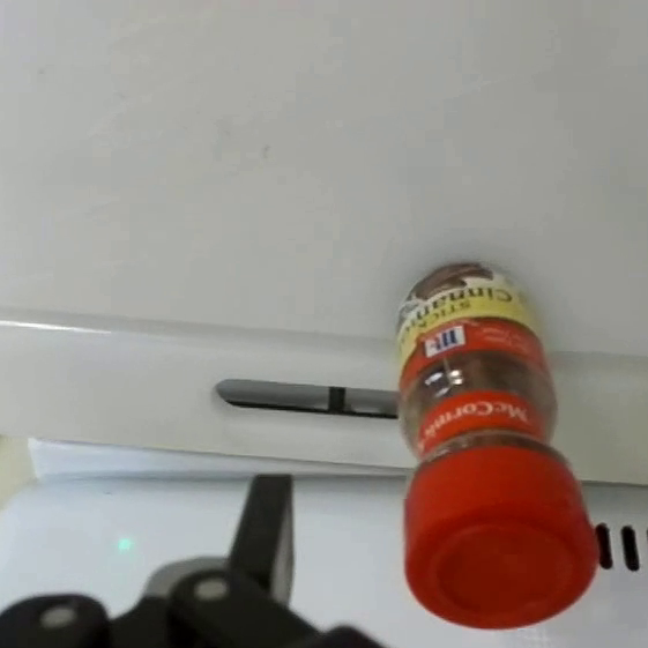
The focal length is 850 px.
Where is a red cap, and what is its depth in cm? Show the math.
Pixel: (503, 541)
Edge pixels: (406, 539), (595, 535)
Span in the image = sqrt((595 - 406)^2 + (539 - 535)^2) = 189 px
Real span ≈ 4.1 cm
Depth = focal length * real span / span in the image = 850 * 4.1 / 189 = 18.4 cm
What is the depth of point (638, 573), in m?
0.337
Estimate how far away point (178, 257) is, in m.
0.271
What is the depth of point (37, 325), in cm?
28.9
